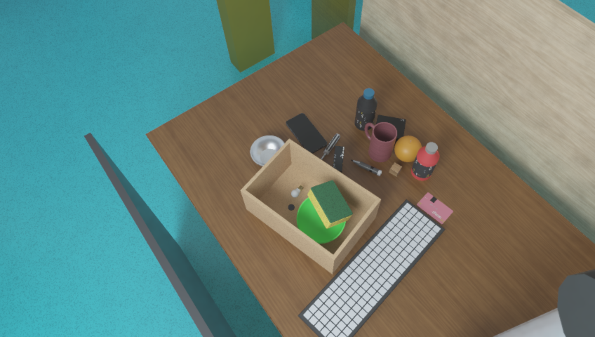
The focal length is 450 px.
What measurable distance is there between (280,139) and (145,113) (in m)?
1.432

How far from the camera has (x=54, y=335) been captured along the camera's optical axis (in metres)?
1.920

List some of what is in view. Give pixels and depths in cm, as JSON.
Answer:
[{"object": "phone", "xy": [306, 133], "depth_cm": 136.2}, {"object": "sponge", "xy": [330, 203], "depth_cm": 111.8}, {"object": "bowl", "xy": [265, 149], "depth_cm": 134.4}, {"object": "card", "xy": [434, 208], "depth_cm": 123.6}]

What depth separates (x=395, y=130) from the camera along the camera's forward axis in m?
1.241

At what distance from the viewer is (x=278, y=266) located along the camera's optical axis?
1.171 meters

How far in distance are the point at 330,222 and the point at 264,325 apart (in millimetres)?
1009

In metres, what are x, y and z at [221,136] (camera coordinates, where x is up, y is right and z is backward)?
(0.099, -0.235, -1.377)

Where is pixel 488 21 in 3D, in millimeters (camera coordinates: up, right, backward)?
(393, 511, -1190)

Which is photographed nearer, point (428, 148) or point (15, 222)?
point (428, 148)

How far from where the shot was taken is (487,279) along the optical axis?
3.730 feet

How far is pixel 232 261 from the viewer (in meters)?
1.182

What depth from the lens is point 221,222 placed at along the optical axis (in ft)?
4.060

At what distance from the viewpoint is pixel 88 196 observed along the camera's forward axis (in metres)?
2.243

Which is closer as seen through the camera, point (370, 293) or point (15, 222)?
point (370, 293)

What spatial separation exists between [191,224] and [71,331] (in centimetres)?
67.6

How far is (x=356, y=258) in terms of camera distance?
3.798 ft

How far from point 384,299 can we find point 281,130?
23.03 inches

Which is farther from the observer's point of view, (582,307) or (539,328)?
(539,328)
